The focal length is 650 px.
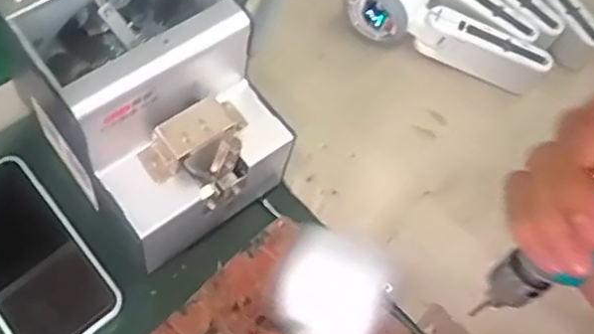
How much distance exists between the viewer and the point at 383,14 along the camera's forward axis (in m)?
0.548

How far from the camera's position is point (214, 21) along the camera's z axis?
1.265ft

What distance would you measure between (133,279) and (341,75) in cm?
24.6

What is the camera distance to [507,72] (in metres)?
0.564

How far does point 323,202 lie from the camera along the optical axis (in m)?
0.502

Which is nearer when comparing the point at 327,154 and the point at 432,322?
the point at 432,322

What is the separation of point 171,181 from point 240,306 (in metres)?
0.091

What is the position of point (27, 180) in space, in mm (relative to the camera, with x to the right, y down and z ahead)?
(-196, 10, 457)

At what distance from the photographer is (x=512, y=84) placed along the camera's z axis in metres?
0.570

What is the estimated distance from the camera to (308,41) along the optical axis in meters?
0.571

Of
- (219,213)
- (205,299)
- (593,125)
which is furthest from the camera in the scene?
(219,213)

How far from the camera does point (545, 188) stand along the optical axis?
282 millimetres

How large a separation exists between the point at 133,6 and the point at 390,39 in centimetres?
22.7

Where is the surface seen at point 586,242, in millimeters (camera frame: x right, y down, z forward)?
(115, 29, 278)

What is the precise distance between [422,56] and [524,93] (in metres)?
0.089

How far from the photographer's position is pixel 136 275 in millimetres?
456

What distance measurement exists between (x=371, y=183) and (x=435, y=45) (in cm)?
13.8

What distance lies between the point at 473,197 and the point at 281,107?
16.3cm

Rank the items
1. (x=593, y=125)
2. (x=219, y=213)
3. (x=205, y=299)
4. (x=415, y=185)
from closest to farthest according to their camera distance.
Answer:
(x=593, y=125) → (x=205, y=299) → (x=219, y=213) → (x=415, y=185)

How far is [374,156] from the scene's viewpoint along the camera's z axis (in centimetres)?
52.6

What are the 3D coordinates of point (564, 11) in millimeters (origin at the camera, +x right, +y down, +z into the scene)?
(223, -131, 567)

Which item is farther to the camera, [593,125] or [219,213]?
[219,213]

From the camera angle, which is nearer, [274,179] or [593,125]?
[593,125]
